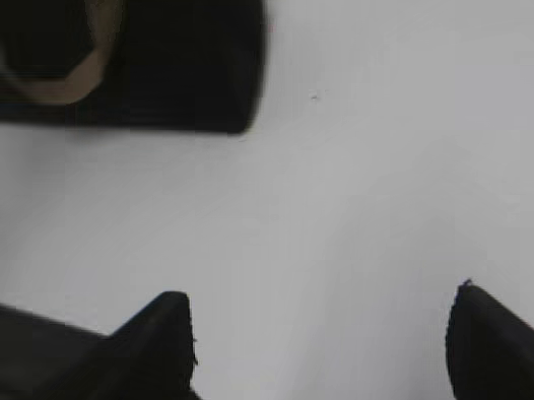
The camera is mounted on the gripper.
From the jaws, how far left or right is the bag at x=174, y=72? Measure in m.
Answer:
left 0.099
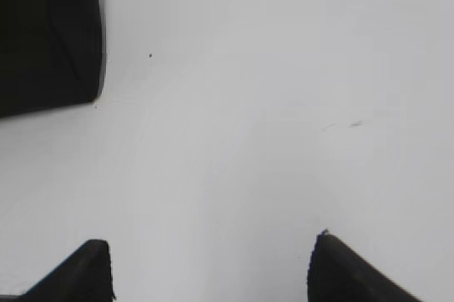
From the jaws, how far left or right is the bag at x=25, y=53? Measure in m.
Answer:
left 0.147
